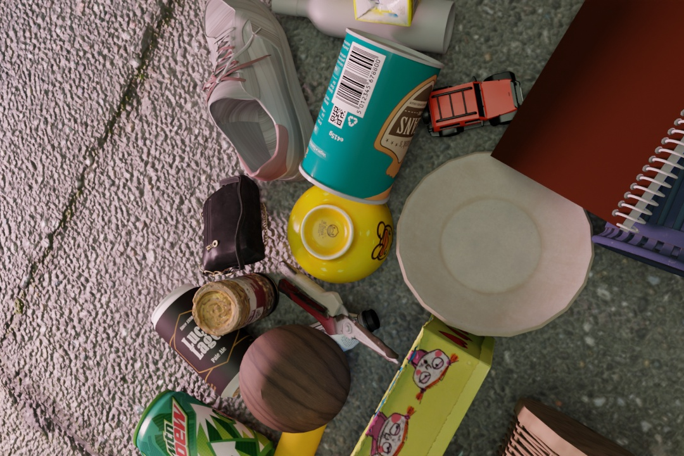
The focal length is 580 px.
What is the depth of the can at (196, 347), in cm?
66.7
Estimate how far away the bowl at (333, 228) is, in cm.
62.4
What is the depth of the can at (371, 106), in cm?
57.8
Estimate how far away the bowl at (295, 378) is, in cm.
60.5
